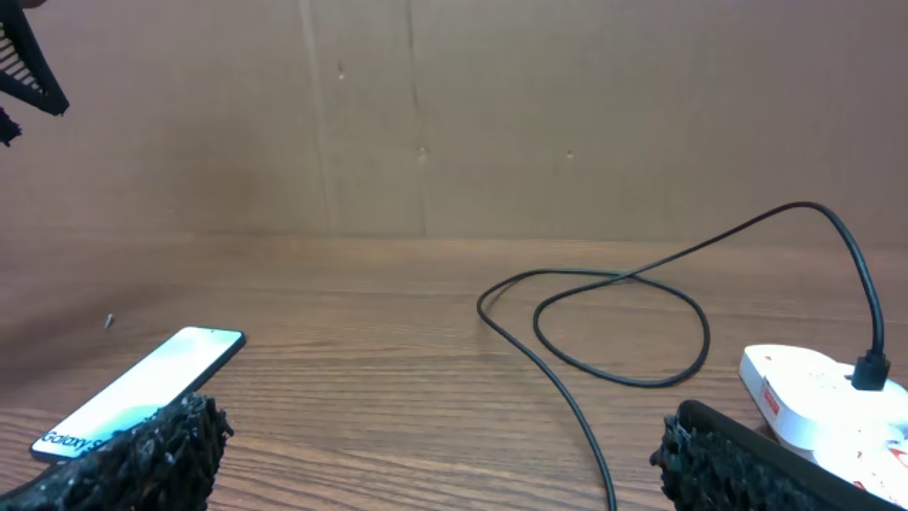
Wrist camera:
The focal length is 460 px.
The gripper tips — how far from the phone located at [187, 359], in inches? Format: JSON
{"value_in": 15.8}

